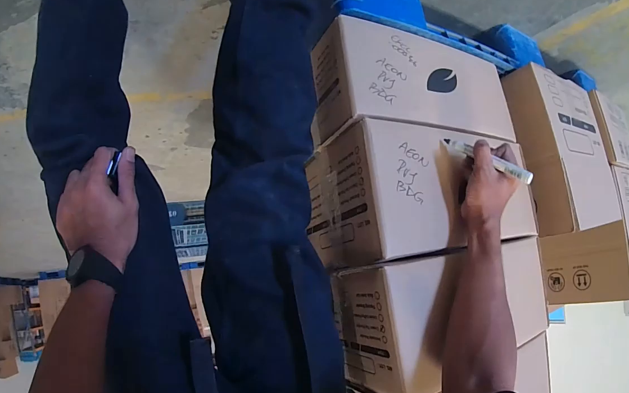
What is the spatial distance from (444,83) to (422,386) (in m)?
0.459

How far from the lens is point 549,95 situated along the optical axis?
1.955 ft

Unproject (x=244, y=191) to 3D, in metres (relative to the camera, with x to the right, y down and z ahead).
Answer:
(-0.081, -0.007, 0.396)

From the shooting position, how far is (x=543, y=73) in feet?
2.000

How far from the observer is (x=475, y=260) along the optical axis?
39.3 cm

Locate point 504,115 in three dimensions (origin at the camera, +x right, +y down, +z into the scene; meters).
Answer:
(0.359, -0.167, 0.588)

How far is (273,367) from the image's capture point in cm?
36.7

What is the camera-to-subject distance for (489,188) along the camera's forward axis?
0.409 metres

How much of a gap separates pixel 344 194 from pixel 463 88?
28.8cm

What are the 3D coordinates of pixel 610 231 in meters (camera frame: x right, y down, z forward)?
(0.777, 0.075, 0.668)

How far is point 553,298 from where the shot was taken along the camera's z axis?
0.841m

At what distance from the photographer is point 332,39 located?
497mm

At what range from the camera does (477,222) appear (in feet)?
1.358

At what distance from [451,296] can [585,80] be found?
1050 millimetres

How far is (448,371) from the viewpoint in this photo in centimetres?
33.2

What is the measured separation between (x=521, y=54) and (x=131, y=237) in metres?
0.853
